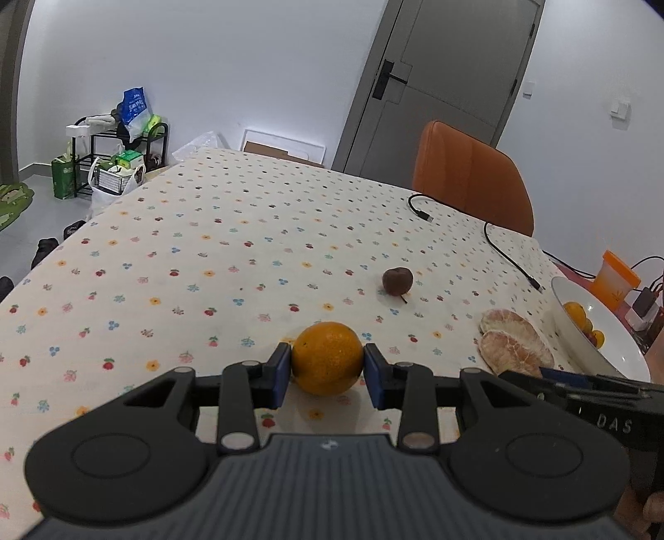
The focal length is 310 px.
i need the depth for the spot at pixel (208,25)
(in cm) 113.6
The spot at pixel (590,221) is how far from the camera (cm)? 83.8
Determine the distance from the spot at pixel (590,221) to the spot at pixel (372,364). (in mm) 1228
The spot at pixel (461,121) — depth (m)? 1.461
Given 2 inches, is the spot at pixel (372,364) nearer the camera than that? nope
